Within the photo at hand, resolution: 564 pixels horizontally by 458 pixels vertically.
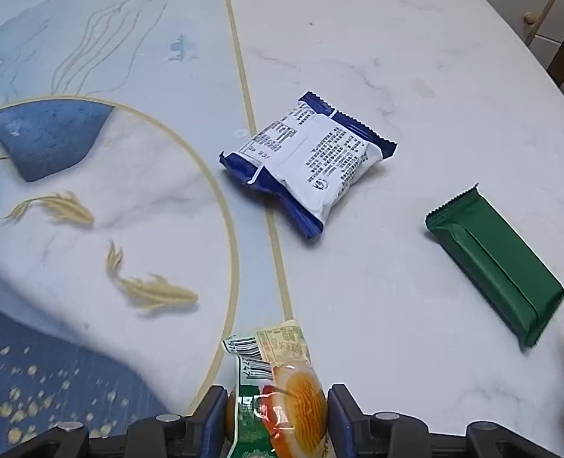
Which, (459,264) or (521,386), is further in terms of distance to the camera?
(459,264)

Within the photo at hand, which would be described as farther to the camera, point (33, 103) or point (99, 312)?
point (33, 103)

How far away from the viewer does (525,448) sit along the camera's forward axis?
7.5cm

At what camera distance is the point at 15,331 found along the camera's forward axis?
0.17m

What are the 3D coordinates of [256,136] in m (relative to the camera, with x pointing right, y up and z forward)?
(-0.013, 0.050, 0.239)

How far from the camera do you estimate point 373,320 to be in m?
0.20

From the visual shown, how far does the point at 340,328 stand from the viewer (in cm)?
19.9

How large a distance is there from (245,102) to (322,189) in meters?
0.09

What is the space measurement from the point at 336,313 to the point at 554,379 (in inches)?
5.09

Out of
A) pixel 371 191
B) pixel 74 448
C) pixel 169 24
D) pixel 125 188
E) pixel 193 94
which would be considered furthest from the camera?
pixel 169 24

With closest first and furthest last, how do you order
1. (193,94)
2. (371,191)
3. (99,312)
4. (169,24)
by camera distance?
(99,312)
(371,191)
(193,94)
(169,24)

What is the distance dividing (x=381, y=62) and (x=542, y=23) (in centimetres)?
65.1

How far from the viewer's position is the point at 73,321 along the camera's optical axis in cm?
18.1

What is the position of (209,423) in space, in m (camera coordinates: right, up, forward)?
(-0.019, -0.050, 0.108)

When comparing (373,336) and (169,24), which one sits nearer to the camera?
(373,336)

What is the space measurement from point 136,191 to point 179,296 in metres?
0.07

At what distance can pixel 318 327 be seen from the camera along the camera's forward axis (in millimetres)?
198

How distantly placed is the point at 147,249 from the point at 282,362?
0.10 m

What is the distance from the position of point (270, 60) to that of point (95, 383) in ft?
0.79

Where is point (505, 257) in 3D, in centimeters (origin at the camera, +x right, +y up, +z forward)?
(12.3, -1.3, 22.4)

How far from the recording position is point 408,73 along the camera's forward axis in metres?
0.33

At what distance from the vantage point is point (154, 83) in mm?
275

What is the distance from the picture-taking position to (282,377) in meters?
0.13
